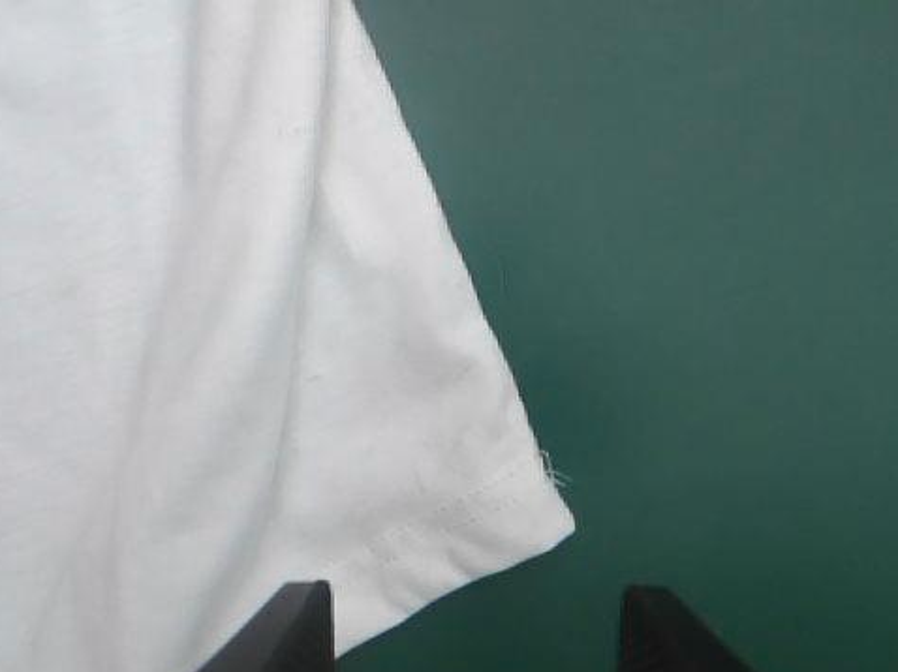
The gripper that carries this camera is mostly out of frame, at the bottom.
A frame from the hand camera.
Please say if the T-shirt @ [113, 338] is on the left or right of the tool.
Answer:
left
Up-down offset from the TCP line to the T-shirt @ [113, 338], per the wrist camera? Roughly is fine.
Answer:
up by 10 mm
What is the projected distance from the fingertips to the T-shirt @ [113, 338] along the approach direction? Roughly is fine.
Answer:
about 110 mm
